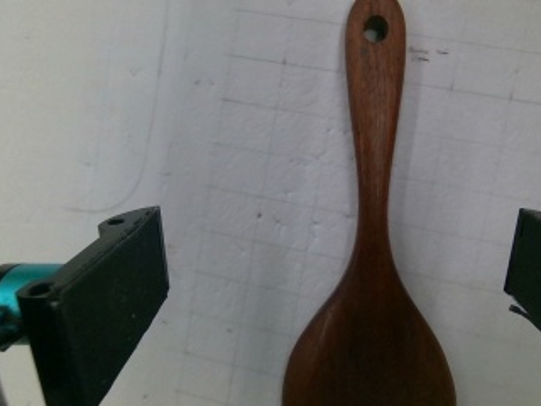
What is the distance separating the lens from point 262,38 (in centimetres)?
15.8

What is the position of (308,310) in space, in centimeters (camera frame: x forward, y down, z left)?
(16.3, 4.8, -1.7)

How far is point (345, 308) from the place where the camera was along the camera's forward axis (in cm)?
14.9

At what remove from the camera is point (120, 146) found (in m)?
0.175

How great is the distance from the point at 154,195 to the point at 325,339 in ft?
0.326

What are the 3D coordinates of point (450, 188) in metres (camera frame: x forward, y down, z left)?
(0.147, -0.006, -0.075)

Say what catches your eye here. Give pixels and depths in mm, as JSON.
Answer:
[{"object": "paddle", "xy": [369, 254], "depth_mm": 145}]

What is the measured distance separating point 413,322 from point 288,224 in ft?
0.216

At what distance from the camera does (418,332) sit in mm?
145

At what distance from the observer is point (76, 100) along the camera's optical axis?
177mm

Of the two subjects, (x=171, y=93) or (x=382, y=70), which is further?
(x=171, y=93)

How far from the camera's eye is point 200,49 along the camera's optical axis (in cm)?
16.4

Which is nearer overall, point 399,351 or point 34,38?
point 399,351

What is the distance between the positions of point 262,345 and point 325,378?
32 mm

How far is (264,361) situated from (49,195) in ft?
0.423

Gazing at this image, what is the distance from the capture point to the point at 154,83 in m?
0.169

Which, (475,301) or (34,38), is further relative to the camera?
(34,38)

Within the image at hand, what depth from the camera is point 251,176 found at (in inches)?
6.44
